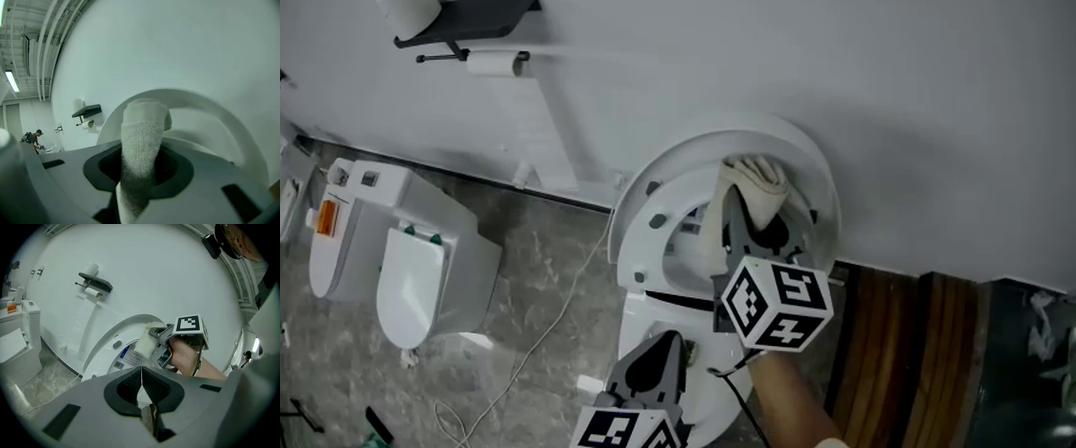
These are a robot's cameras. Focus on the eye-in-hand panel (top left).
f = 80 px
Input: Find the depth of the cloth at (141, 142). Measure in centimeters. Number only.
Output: 7.4
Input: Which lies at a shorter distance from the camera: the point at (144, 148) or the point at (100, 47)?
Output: point at (144, 148)
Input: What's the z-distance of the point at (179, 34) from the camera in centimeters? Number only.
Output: 18.0
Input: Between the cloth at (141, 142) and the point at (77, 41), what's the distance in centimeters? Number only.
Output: 108.5
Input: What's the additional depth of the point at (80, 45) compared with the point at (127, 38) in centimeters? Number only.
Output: 20.1
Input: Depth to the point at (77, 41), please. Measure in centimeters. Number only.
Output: 49.2
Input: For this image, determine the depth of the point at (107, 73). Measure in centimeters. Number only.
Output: 35.9
